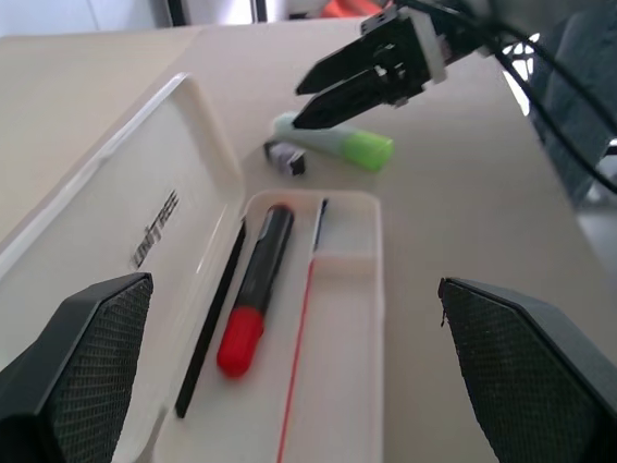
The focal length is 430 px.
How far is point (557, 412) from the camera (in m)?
0.063
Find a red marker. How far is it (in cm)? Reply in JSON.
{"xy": [243, 331], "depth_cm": 20.3}
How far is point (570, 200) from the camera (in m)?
0.271
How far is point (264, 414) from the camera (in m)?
0.184
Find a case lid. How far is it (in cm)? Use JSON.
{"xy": [153, 204], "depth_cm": 20.0}
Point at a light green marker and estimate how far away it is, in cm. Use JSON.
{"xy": [367, 149], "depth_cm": 31.9}
